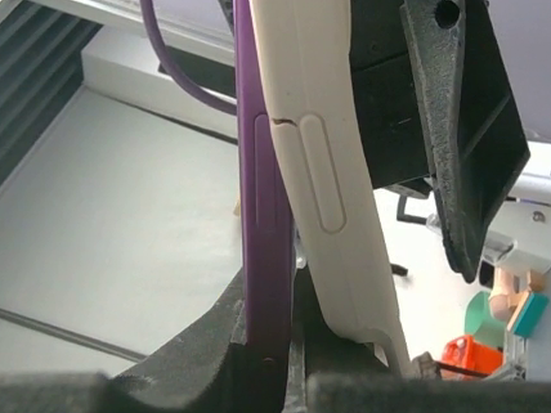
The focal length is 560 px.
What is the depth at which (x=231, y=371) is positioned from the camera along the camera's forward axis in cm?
8.1

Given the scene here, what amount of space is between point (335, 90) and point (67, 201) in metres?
3.411

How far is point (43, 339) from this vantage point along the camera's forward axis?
2.806 m

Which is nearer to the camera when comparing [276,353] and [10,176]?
[276,353]

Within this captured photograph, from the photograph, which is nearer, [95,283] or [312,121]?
[312,121]

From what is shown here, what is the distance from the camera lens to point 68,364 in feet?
9.012

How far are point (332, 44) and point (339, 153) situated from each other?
0.015 metres

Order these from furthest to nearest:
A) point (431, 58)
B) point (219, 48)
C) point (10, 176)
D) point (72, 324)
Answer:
point (10, 176)
point (72, 324)
point (219, 48)
point (431, 58)

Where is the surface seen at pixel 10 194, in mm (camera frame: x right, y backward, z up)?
(-1503, -3243, 67)

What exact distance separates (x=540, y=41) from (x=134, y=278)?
105.05 inches

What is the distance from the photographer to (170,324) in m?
2.925

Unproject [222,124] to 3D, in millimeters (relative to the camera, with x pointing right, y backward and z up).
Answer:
(-346, -3675, 539)

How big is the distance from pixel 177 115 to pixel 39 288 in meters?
1.420

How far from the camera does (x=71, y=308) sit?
291.4 centimetres

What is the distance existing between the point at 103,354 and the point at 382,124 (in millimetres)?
2836

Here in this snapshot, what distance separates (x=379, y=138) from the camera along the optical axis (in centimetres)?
22.6

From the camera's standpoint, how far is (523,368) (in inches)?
33.25

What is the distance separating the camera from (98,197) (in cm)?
331.5

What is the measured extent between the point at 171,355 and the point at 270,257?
0.070 ft

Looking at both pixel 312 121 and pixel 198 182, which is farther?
pixel 198 182

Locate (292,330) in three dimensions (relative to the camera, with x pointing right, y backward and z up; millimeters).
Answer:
(3, -96, -21)

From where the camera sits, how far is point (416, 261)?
285.9cm

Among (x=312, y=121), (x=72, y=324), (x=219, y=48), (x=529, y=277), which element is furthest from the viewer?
(x=72, y=324)
